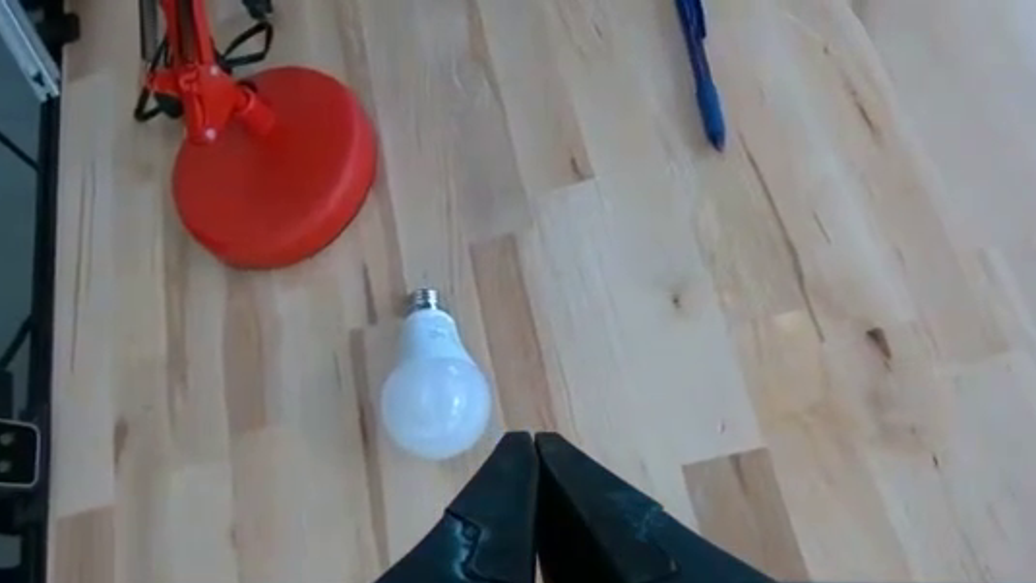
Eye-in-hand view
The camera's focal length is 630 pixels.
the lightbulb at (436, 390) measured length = 7.2 cm
